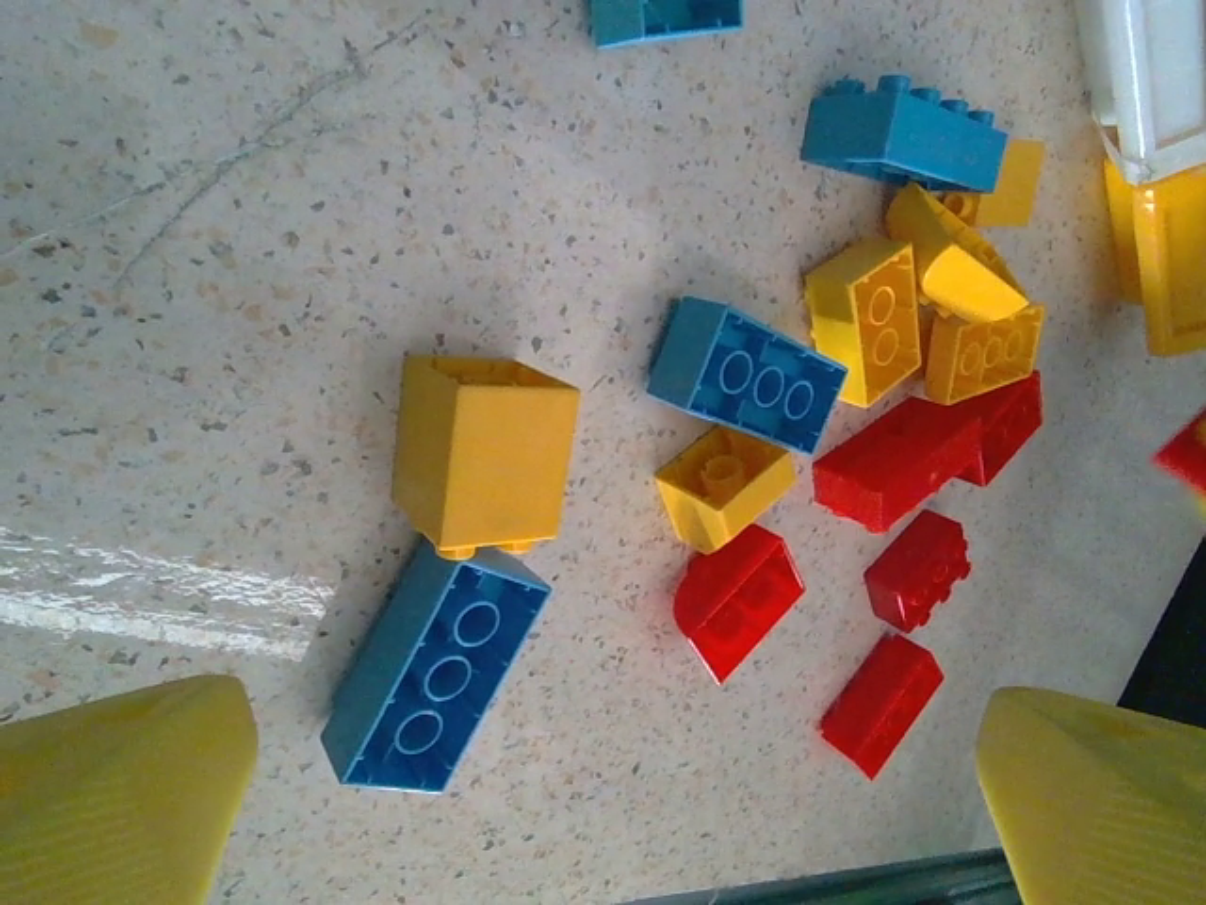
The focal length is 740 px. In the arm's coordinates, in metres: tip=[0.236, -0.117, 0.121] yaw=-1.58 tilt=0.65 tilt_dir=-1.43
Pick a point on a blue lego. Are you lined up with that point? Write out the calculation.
Blue lego: at (455, 623)
Spot straight below the gripper: (337, 458)
Offset right in the picture ≈ 0.016 m
Offset up in the picture ≈ -0.042 m
Picture right, in the arm's axes = (cos(yaw), sin(yaw)) = (cos(-1.58), sin(-1.58)) = (-0.009, -1.000)
Picture up, in the arm's axes = (-sin(yaw), cos(yaw)) = (1.000, -0.009)
Move = offset right × picture right + offset up × picture up = 0.016 × (-0.009, -1.000) + (-0.042) × (1.000, -0.009) = (-0.042, -0.016) m
Target = tip + move = (0.236, -0.117) + (-0.042, -0.016) = (0.194, -0.133) m
Length of the move = √((-0.042)² + (-0.016)²) = 0.045 m
Lined up (within 0.02 m)? 0.045 ≥ 0.02, so no
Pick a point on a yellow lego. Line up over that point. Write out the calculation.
Yellow lego: at (483, 423)
Spot straight below the gripper: (337, 458)
Offset right in the picture ≈ 0.024 m
Offset up in the picture ≈ 0.013 m
Picture right, in the arm's axes = (cos(yaw), sin(yaw)) = (cos(-1.58), sin(-1.58)) = (-0.009, -1.000)
Picture up, in the arm's axes = (-sin(yaw), cos(yaw)) = (1.000, -0.009)
Move = offset right × picture right + offset up × picture up = 0.024 × (-0.009, -1.000) + 0.013 × (1.000, -0.009) = (0.013, -0.024) m
Target = tip + move = (0.236, -0.117) + (0.013, -0.024) = (0.249, -0.141) m
Length of the move = √(0.013² + (-0.024)²) = 0.027 m
Lined up before the move (within 0.02 m)? 0.027 ≥ 0.02, so no
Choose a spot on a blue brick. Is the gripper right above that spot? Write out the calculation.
Blue brick: at (897, 136)
Spot straight below the gripper: (337, 458)
Offset right in the picture ≈ 0.159 m
Offset up in the picture ≈ 0.072 m
Picture right, in the arm's axes = (cos(yaw), sin(yaw)) = (cos(-1.58), sin(-1.58)) = (-0.009, -1.000)
Picture up, in the arm's axes = (-sin(yaw), cos(yaw)) = (1.000, -0.009)
Move = offset right × picture right + offset up × picture up = 0.159 × (-0.009, -1.000) + 0.072 × (1.000, -0.009) = (0.071, -0.160) m
Target = tip + move = (0.236, -0.117) + (0.071, -0.160) = (0.307, -0.277) m
Length of the move = √(0.071² + (-0.160)²) = 0.175 m
Lined up (within 0.02 m)? 0.175 ≥ 0.02, so no
